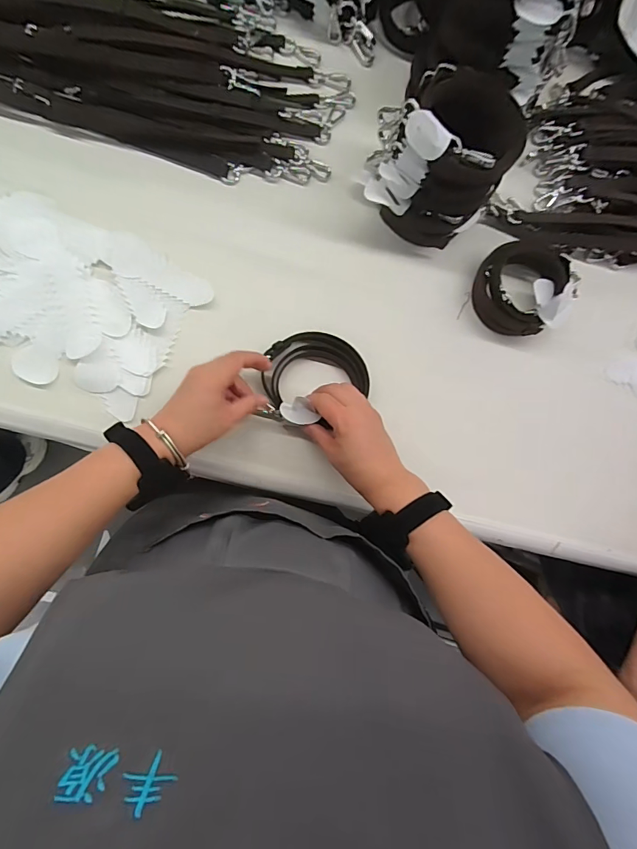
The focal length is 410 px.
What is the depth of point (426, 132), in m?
0.40
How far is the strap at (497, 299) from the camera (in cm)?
51.7
